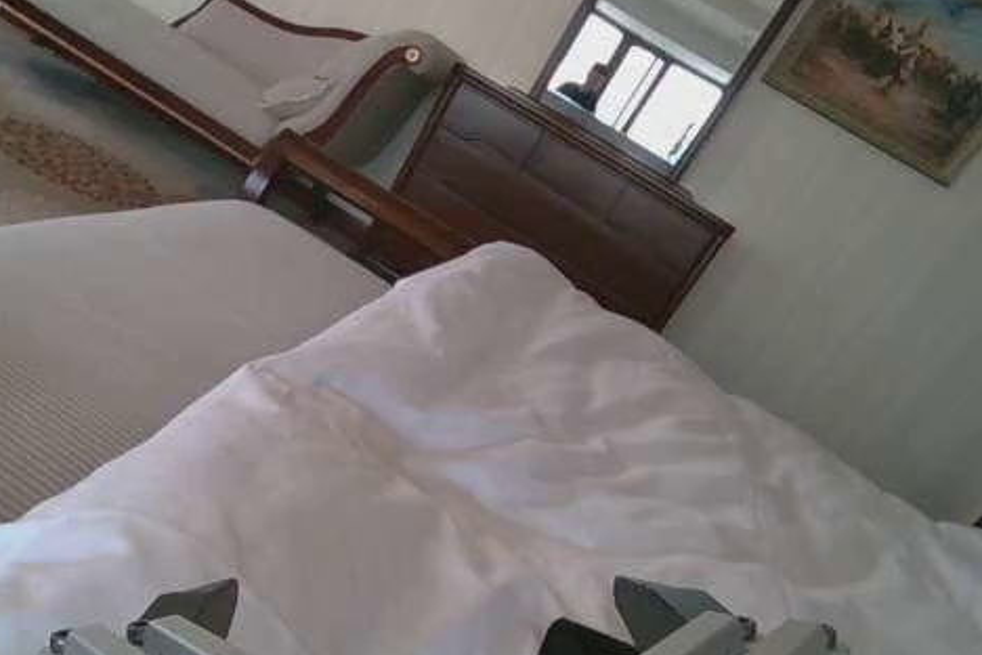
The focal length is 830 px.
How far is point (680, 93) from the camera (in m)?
3.236
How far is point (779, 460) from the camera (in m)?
1.229
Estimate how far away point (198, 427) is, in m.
0.464
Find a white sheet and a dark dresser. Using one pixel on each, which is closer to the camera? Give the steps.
White sheet: at (429, 483), depth ≈ 62.4 cm
Dark dresser: at (502, 168), depth ≈ 303.5 cm
Depths: 62.4 < 303.5
Closer to the camera: white sheet
